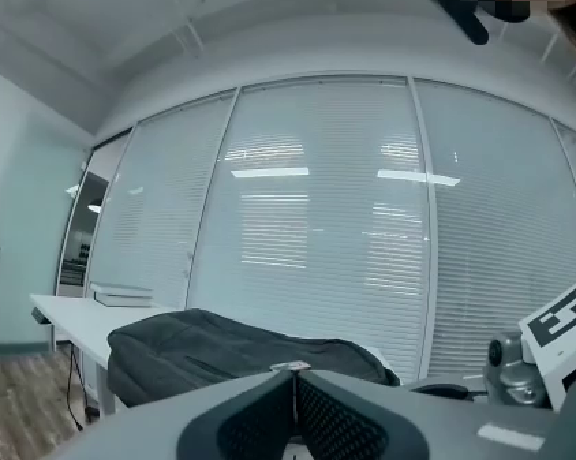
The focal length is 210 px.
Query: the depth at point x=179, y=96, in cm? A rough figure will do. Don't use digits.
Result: One hundred sixty-three centimetres.
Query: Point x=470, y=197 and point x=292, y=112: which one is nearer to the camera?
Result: Point x=470, y=197.
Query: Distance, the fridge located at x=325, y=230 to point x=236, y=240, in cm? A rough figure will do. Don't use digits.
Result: Not in frame.
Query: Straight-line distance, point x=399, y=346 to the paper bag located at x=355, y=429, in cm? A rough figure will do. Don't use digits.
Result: Paper bag not visible.
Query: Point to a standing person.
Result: Not in the image.
